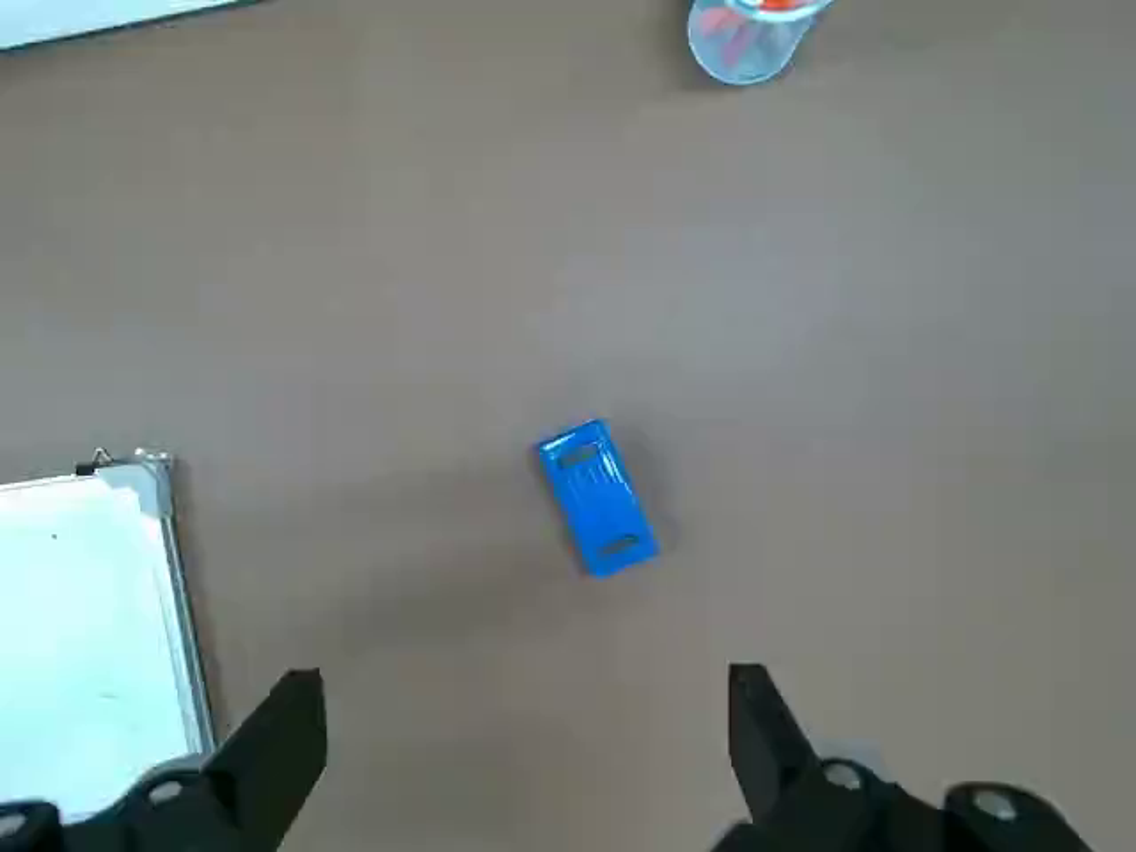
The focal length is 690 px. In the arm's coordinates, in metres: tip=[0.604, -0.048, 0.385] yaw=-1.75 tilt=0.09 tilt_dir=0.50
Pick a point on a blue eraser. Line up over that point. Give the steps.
Blue eraser: at (586, 471)
Spot straight below the gripper: (586, 483)
Error right in the picture ≈ 0.000 m
Error up in the picture ≈ 0.008 m
Picture right, in the arm's axes = (cos(yaw), sin(yaw)) = (cos(-1.75), sin(-1.75)) = (-0.178, -0.984)
Picture up, in the arm's axes = (-sin(yaw), cos(yaw)) = (0.984, -0.178)
Move = error right * picture right + error up * picture up = 0.000 * (-0.178, -0.984) + 0.008 * (0.984, -0.178) = (0.008, -0.001) m
Target = tip + move = (0.604, -0.048) + (0.008, -0.001) = (0.612, -0.049) m
Distance to move = sqrt(0.008^2 + (-0.001)^2) = 0.008 m
Lined up to begin with (within 0.02 m)? 0.008 < 0.02, so yes
